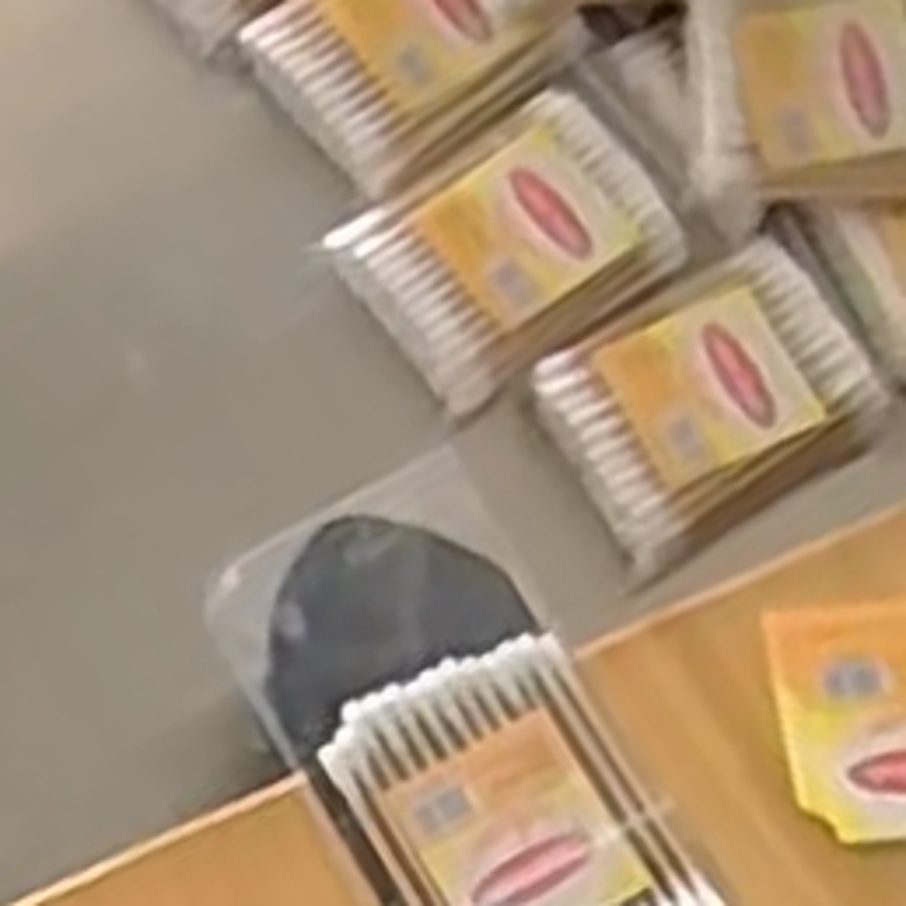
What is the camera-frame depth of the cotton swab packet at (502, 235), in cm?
57.5
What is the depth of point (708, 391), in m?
0.558
